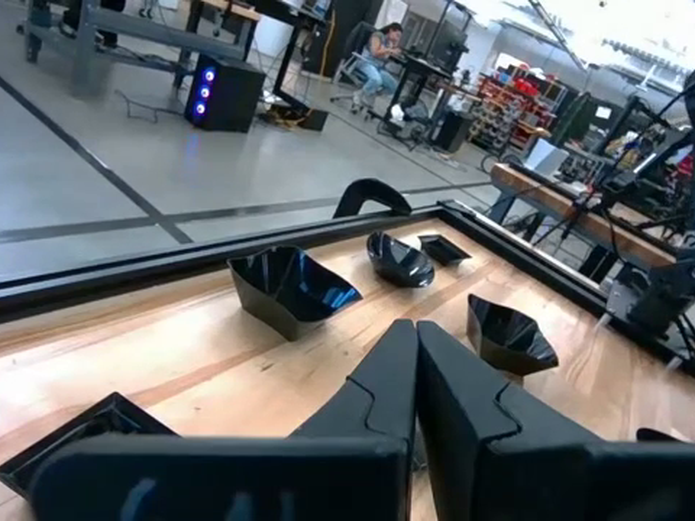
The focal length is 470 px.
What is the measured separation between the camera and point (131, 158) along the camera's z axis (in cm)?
259.7

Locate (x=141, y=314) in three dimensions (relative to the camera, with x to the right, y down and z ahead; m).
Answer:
(-0.140, 0.037, 0.328)

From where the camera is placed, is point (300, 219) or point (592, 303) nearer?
point (592, 303)

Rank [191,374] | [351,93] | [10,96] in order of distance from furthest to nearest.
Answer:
[351,93], [10,96], [191,374]

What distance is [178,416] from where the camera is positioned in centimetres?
26.9

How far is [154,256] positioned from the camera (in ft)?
1.197

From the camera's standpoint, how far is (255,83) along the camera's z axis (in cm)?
354.9

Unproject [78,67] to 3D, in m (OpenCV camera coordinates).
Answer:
(-1.675, -1.210, 3.040)

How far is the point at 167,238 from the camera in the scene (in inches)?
81.55

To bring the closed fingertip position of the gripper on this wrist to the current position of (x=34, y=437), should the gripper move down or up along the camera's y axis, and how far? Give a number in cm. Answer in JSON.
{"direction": "down", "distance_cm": 6.4}

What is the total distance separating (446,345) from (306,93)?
215.16 inches

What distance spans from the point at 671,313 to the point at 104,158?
2.572 m

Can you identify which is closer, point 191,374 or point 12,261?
point 191,374

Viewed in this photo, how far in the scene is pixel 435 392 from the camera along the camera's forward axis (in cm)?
8.2

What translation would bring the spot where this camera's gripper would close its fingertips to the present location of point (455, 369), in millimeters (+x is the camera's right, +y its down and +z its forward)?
(1, -2, -31)

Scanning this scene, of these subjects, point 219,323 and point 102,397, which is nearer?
point 102,397

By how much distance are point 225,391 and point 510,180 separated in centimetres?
163.1

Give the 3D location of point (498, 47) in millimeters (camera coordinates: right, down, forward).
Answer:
(1610, -2268, 4885)

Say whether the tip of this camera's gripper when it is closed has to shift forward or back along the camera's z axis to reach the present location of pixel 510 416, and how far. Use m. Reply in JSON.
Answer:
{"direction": "back", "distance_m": 0.046}

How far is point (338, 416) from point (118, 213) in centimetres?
225.5

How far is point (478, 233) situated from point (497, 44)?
4874 mm

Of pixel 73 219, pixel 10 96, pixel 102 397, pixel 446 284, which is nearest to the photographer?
pixel 102 397

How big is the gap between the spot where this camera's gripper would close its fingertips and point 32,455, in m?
0.193

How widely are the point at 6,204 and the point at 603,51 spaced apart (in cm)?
497.7

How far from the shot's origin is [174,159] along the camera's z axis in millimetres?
2805

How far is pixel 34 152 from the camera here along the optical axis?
2257 millimetres

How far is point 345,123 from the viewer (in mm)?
5362
